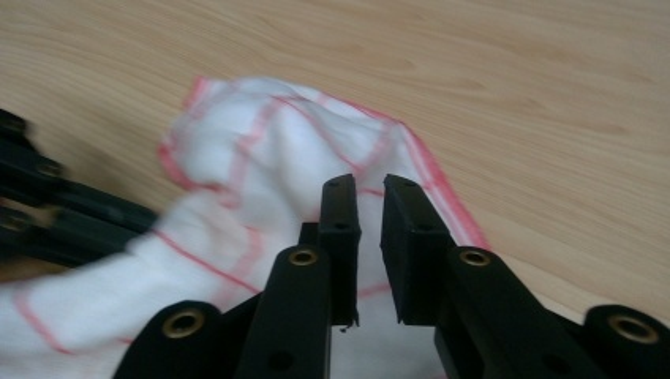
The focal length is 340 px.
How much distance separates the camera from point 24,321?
98 mm

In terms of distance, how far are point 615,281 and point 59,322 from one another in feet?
0.69

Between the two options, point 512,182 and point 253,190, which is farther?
point 512,182

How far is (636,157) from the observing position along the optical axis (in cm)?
19.0

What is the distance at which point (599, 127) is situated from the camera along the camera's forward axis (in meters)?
0.20

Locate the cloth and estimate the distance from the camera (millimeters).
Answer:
(261, 182), 147 millimeters

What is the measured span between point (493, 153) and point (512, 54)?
0.10 metres

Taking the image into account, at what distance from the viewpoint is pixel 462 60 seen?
0.804 feet

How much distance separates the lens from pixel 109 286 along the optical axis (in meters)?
0.10

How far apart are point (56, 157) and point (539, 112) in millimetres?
294

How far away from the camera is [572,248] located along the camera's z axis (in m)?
0.16

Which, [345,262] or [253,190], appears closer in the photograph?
[345,262]

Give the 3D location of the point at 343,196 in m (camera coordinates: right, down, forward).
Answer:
(0.002, 0.002, 0.091)

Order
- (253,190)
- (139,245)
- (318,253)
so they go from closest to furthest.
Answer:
(318,253) < (139,245) < (253,190)

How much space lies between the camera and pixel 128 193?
0.608 feet

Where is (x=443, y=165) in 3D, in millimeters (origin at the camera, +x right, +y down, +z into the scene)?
(60, -13, 190)

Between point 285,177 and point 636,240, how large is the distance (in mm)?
166

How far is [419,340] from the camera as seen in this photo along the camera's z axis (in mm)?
113
